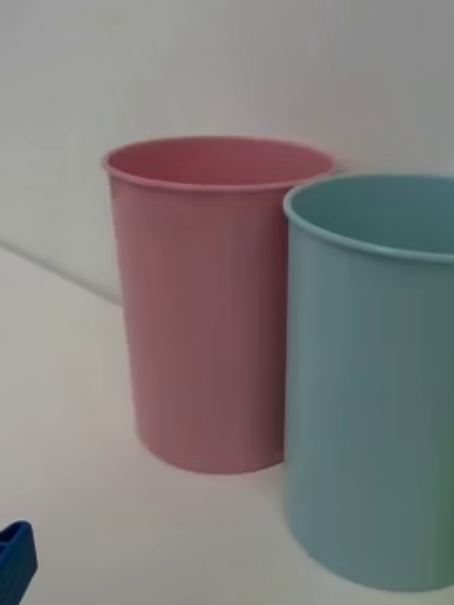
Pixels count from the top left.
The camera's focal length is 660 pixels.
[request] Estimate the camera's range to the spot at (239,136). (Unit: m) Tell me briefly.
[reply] 0.557 m from the camera.
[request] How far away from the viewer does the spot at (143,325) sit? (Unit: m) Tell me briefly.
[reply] Estimated at 0.467 m.
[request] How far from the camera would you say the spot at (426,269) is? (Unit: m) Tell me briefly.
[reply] Somewhere near 0.293 m.
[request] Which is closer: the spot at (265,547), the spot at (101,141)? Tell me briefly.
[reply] That's the spot at (265,547).
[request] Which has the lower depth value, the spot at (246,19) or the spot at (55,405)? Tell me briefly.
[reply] The closer one is the spot at (246,19).
